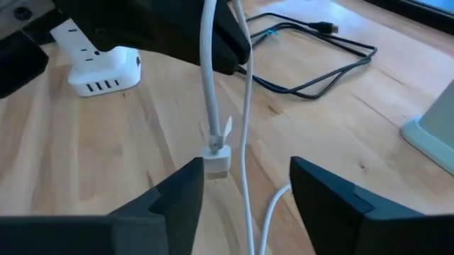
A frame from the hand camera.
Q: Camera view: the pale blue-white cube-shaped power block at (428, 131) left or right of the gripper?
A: Right.
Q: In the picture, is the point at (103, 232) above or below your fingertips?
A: Below.
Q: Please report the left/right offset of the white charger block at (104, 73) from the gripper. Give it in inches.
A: Left 6.5 in.
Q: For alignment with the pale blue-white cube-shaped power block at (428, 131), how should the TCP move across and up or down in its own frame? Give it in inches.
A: Right 6.8 in, down 0.8 in.
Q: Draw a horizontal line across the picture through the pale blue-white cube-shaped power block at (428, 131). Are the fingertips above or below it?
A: Below.
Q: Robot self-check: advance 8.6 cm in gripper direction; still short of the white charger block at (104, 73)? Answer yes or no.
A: Yes.
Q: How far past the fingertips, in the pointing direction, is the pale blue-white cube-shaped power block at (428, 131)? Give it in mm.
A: Roughly 99 mm.
